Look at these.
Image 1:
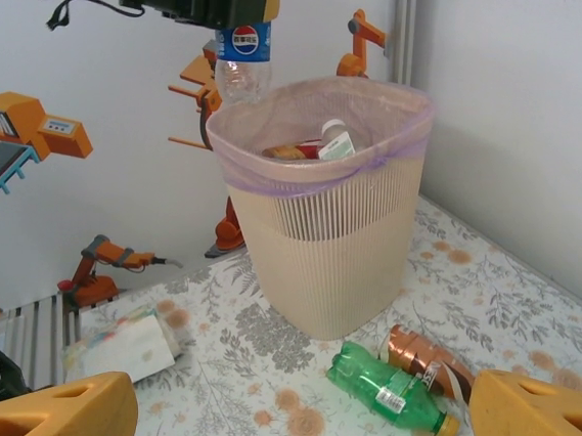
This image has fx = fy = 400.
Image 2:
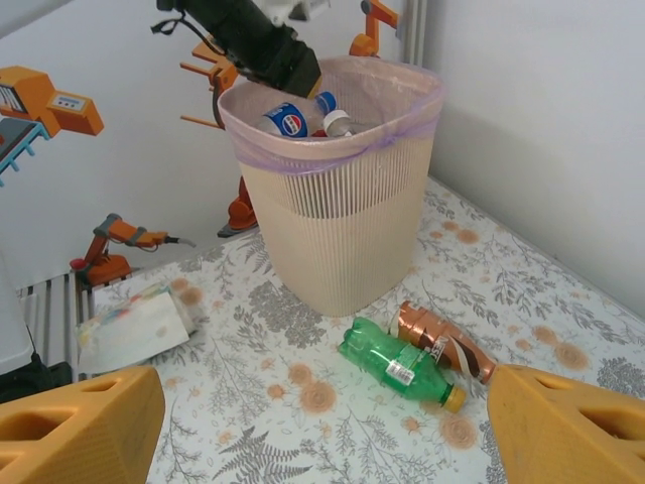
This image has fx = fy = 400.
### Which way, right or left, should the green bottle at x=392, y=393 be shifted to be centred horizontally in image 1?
Left.

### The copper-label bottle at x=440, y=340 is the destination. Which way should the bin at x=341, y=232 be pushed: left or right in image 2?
Right.

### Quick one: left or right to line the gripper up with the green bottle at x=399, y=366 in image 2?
Right.

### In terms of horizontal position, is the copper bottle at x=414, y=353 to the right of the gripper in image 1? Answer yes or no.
Yes.

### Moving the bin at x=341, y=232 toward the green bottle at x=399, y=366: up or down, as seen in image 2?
Down.

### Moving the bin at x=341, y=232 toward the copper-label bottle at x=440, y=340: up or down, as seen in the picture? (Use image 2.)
Down.

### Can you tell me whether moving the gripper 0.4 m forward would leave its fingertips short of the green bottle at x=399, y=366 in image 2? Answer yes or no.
No.

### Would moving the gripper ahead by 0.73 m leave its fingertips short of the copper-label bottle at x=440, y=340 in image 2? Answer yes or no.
No.

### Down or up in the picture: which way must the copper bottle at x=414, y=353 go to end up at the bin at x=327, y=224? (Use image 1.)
Up.

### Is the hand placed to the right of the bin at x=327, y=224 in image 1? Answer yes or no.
No.

